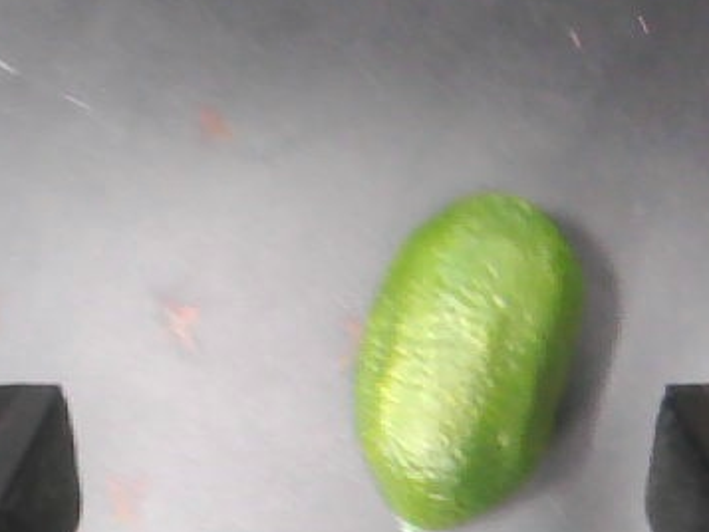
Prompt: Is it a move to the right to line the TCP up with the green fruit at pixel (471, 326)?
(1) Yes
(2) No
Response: 1

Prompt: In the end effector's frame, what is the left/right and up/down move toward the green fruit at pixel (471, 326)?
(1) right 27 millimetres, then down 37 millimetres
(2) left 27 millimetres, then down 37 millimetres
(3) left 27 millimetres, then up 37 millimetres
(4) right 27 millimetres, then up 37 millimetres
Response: 1

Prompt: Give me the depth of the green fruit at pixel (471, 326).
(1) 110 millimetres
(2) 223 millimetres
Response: 2

